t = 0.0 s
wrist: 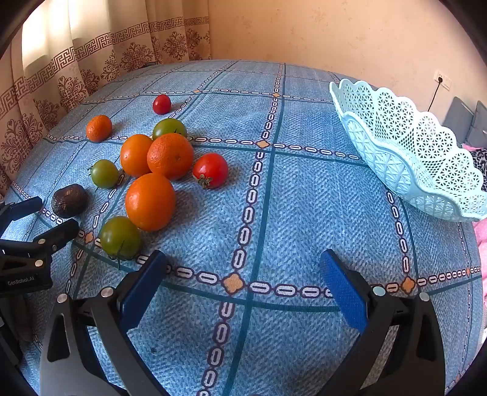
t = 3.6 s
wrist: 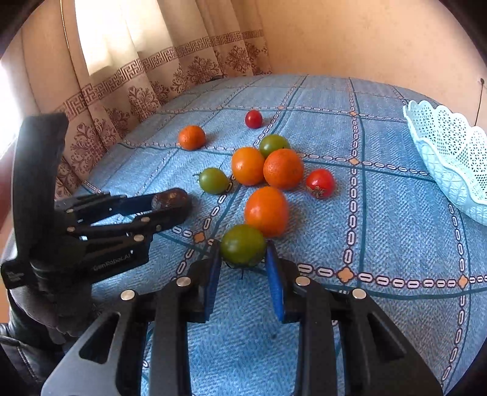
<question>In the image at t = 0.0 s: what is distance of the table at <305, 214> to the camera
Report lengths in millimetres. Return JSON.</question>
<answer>{"value_mm": 131}</answer>
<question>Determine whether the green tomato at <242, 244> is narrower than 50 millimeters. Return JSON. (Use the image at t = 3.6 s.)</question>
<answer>{"value": true}</answer>
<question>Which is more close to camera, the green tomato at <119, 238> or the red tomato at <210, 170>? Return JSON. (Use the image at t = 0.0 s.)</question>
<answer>{"value": "green tomato"}</answer>
